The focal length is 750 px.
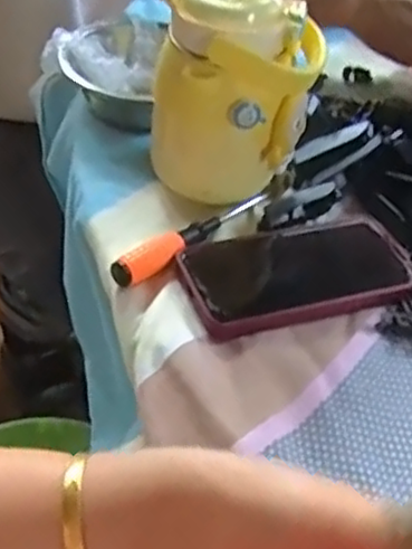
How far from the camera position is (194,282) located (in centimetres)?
49.4

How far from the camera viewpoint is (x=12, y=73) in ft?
3.36

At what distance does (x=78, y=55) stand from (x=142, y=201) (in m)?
0.17

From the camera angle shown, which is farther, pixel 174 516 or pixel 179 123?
pixel 179 123

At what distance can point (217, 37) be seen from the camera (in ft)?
1.54

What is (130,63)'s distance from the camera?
2.268 feet

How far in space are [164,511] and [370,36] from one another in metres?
0.58

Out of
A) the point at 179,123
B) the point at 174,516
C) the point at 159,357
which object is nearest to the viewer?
the point at 174,516

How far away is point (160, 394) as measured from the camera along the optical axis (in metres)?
0.45

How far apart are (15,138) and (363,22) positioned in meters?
0.56

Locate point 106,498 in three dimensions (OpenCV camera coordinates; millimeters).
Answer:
(-41, 92, 306)

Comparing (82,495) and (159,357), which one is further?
(159,357)

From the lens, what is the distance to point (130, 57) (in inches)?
27.43

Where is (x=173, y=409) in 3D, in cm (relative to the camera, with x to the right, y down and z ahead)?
(-2.0, 8.2, 44.8)

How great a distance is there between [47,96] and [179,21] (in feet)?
0.95

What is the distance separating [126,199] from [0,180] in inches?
22.68

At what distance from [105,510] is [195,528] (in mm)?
39

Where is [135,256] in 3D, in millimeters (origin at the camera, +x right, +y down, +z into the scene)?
(-47, -12, 500)

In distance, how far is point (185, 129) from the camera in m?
0.53

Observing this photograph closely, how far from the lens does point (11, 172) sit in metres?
1.10

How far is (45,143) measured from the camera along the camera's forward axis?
0.75 m

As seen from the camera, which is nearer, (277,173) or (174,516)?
(174,516)

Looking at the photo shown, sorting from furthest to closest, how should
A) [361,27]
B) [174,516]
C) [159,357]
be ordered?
[361,27]
[159,357]
[174,516]
